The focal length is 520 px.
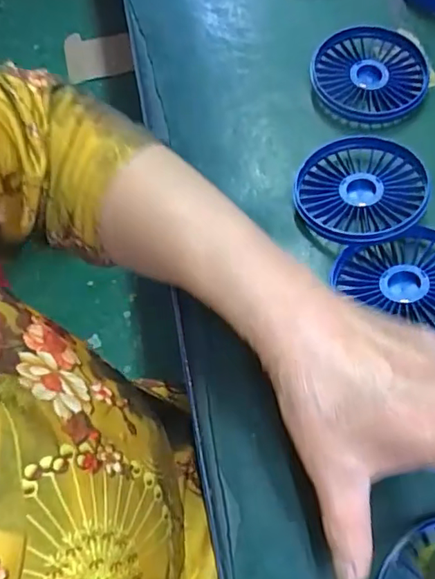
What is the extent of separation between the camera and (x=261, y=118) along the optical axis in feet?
1.284

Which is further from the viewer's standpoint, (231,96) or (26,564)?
(231,96)

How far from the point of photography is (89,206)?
27.7 cm

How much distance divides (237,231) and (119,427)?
9.8cm

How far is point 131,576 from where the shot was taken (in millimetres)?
186

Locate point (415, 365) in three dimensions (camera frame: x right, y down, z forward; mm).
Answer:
(83, 32, 206)

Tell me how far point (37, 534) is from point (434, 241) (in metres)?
0.261

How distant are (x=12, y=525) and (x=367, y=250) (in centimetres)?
24.0

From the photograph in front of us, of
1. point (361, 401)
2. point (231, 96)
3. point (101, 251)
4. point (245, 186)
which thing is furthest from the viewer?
point (231, 96)

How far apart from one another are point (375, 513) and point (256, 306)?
0.421 ft

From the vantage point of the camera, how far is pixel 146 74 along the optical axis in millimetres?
423

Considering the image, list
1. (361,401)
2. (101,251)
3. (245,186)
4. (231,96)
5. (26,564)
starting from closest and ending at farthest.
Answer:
(26,564), (361,401), (101,251), (245,186), (231,96)

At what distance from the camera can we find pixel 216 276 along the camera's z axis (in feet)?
0.775

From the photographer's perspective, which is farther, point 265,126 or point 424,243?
point 265,126

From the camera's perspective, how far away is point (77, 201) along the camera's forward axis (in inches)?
11.02

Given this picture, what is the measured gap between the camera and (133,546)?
0.191 metres

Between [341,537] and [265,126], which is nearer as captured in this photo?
[341,537]

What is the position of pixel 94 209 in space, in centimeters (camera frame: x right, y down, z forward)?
(-6.1, -4.1, 27.7)

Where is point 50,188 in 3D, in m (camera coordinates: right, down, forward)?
(-0.083, -0.052, 0.283)

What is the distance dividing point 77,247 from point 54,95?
0.080 meters

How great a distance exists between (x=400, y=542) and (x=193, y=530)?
10.9 centimetres

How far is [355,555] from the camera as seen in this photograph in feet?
0.687

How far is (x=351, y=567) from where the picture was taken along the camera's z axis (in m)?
0.209
